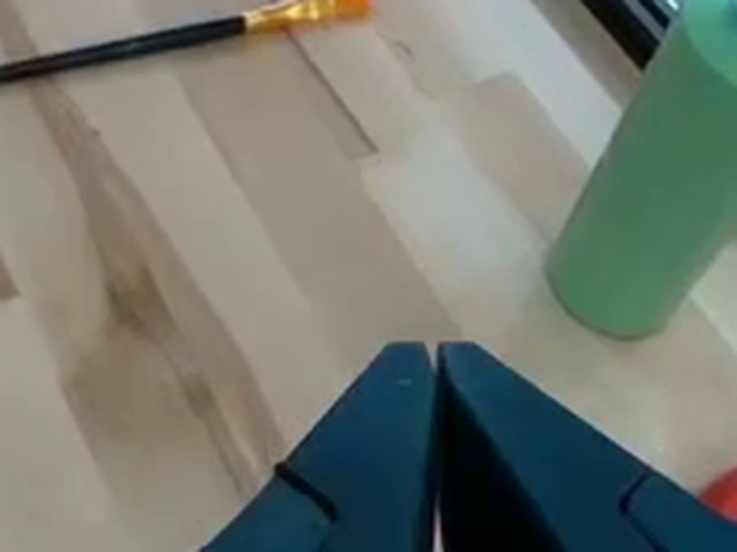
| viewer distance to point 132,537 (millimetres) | 320 |
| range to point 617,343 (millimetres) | 377 |
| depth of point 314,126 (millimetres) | 409 |
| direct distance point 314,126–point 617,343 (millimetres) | 142 |
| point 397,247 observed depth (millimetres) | 385 |
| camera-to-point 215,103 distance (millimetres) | 408 |
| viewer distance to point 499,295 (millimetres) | 381 |
